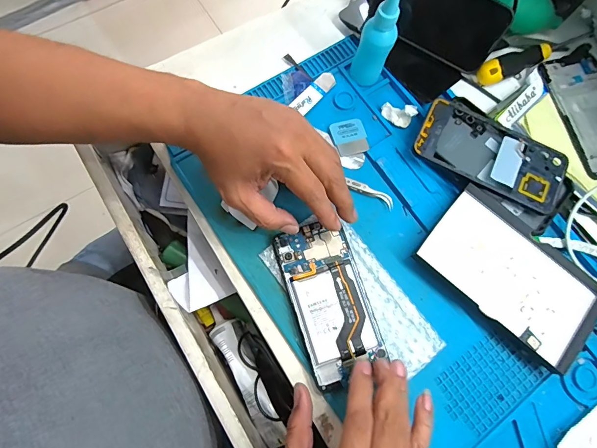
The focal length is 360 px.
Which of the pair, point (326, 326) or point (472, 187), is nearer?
point (326, 326)

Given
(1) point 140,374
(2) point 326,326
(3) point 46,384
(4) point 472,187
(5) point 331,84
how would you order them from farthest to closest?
(5) point 331,84 → (4) point 472,187 → (2) point 326,326 → (1) point 140,374 → (3) point 46,384

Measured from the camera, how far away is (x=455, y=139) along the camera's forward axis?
0.40 meters

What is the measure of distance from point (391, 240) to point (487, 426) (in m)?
0.20

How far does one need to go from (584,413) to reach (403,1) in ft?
1.66

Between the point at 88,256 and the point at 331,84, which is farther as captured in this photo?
the point at 88,256

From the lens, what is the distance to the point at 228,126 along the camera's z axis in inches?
11.58

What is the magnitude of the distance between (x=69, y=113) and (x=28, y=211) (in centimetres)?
102.6

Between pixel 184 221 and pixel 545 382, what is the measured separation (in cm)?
42.5

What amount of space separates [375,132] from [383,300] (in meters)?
0.19

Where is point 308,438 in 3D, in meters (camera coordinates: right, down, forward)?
(0.008, 0.180, 0.302)

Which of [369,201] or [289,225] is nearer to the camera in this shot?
[289,225]

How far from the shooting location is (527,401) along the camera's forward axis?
13.86 inches

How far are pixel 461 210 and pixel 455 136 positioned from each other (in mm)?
87

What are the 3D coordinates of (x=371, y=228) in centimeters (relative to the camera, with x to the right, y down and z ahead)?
(7.7, 0.4, 38.2)

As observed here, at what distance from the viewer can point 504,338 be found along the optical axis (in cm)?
36.8

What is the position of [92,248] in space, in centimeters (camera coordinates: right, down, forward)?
(-31.0, 3.7, 54.1)

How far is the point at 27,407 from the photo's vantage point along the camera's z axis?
0.21 metres

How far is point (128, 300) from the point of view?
0.37 metres

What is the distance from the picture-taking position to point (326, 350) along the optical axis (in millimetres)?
339

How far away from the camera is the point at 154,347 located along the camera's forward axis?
337 mm

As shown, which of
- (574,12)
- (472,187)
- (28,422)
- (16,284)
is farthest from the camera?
(574,12)

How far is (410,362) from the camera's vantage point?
348mm
